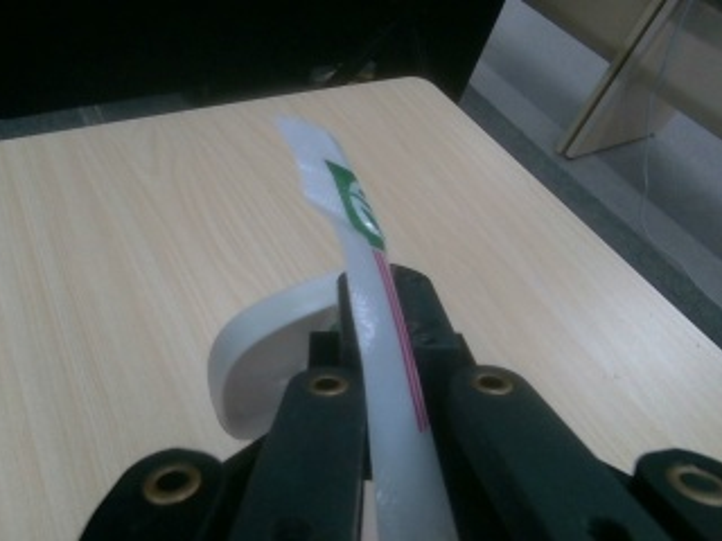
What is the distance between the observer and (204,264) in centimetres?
36.2

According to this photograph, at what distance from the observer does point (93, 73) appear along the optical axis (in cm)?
64.6

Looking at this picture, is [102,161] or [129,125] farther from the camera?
[129,125]

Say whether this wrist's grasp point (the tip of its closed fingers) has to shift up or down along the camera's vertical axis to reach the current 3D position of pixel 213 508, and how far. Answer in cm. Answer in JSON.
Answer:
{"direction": "down", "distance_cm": 1.7}

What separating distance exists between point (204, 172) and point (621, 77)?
1.537m

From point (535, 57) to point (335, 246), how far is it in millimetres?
2220

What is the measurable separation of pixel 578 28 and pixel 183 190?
5.302ft

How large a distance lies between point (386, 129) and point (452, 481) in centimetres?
48.9

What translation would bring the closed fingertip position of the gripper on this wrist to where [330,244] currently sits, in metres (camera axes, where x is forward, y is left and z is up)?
(0.291, 0.028, 0.030)

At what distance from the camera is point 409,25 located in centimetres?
114.1

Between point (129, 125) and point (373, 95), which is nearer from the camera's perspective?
point (129, 125)

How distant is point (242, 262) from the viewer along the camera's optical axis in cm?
37.2

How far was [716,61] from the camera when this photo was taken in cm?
136.1

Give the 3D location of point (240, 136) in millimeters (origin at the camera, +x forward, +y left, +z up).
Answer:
(465, 117, 129)

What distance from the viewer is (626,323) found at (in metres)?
0.423

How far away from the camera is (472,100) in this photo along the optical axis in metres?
1.921

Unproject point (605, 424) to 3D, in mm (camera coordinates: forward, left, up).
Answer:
(354, -172, -109)

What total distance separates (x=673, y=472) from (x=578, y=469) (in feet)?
0.046

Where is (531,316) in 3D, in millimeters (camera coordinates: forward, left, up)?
(403, -137, -37)

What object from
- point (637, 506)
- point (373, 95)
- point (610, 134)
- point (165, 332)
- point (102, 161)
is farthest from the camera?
point (610, 134)

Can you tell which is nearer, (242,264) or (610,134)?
(242,264)

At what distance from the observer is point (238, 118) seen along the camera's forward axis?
48.1 centimetres

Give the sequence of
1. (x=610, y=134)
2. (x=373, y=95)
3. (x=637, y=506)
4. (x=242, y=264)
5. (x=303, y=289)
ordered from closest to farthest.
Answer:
(x=637, y=506), (x=303, y=289), (x=242, y=264), (x=373, y=95), (x=610, y=134)

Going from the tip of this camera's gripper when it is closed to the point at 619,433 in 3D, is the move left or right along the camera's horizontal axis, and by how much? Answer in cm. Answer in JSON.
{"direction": "right", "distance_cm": 17.8}

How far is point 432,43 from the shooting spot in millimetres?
1232

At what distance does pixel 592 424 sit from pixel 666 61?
1.495 m

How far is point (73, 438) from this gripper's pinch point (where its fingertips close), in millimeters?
244
